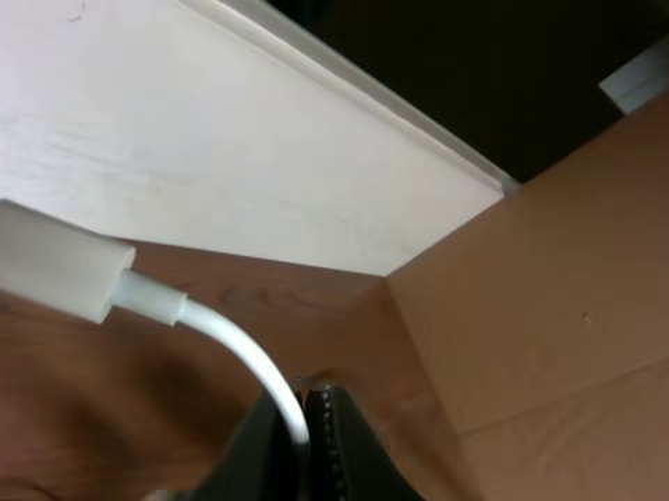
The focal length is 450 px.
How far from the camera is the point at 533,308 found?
96.6 centimetres

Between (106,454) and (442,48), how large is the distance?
2.493ft

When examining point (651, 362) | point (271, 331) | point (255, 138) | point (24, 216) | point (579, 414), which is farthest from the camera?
point (579, 414)

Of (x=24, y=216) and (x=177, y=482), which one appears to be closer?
(x=24, y=216)

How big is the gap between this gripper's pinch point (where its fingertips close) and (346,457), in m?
0.031

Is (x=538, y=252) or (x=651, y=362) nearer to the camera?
(x=651, y=362)

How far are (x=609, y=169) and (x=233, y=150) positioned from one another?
0.747m

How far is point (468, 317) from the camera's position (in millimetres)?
1050

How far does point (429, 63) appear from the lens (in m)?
0.775

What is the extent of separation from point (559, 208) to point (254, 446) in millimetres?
1021

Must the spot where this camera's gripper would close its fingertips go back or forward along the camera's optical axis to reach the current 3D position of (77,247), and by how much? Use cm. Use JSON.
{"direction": "back", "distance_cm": 2.2}

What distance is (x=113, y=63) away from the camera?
41.0 cm

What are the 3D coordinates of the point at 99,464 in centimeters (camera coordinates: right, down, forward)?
(-25.1, 22.9, 46.4)

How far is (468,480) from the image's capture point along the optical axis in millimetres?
972

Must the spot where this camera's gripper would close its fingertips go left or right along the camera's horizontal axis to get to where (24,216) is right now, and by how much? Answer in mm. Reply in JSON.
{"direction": "left", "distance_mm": 44}

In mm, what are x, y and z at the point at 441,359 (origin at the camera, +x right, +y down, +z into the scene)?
(247, 256, 1078)

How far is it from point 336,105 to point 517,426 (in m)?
0.766

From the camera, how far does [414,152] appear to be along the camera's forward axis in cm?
73.8

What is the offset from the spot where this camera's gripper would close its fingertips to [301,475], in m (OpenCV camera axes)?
(0.002, 0.006, -0.016)

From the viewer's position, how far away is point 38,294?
0.229 feet

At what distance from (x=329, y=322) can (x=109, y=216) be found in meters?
0.475

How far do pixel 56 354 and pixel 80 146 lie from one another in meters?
0.235

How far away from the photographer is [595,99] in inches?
38.61

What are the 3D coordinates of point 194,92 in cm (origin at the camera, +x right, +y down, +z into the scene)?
(-15.0, -16.9, 47.4)

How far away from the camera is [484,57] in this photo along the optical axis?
2.636ft

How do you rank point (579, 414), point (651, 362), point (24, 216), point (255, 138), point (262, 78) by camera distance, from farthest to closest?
1. point (579, 414)
2. point (651, 362)
3. point (255, 138)
4. point (262, 78)
5. point (24, 216)

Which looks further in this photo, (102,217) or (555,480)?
(555,480)
